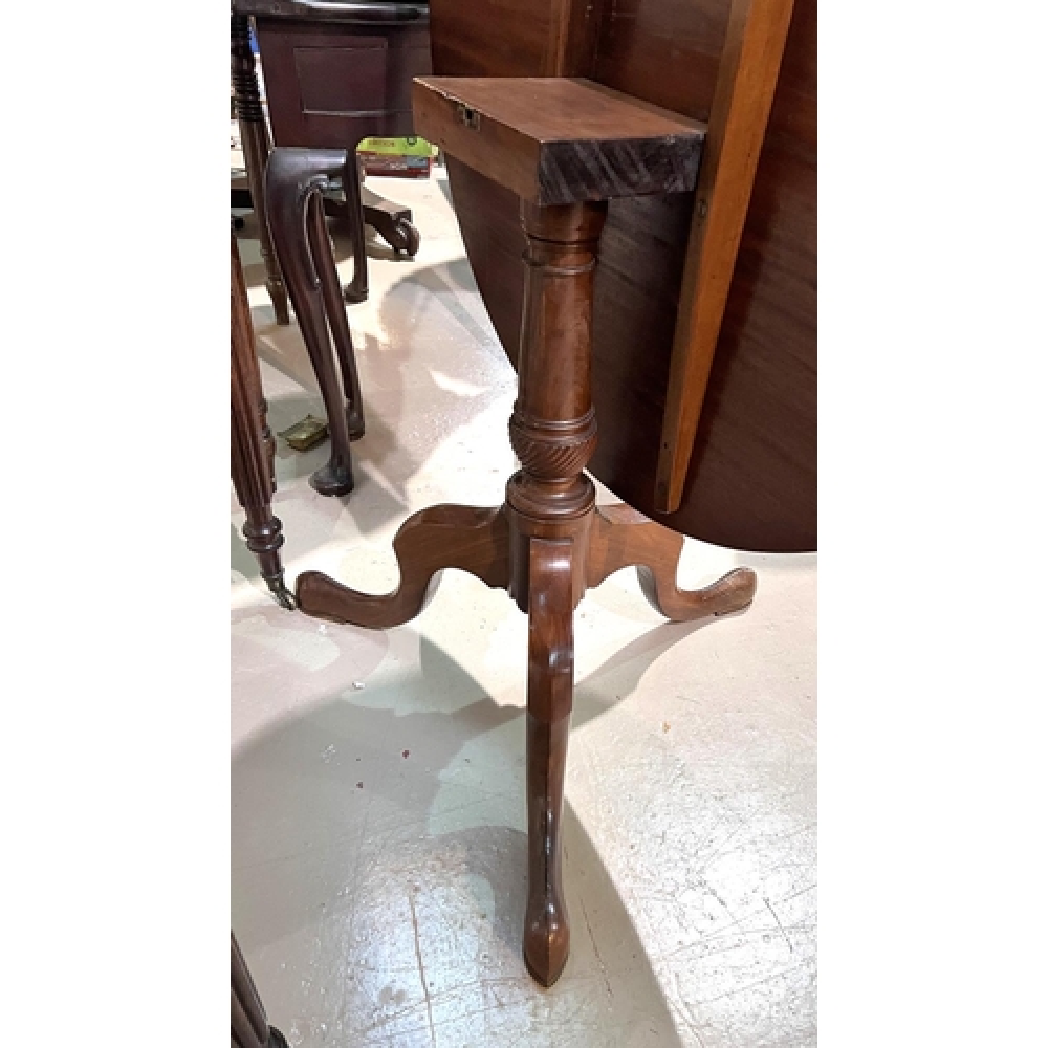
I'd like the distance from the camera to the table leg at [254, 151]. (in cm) Around 227.1 centimeters
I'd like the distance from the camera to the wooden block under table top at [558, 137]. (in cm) Around 114.1 centimeters
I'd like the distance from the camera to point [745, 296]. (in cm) Around 130.1 centimeters
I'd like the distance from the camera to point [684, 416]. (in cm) Around 138.6 centimeters
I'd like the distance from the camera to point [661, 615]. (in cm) Around 200.8 centimeters
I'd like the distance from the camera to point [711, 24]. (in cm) Around 121.7 centimeters
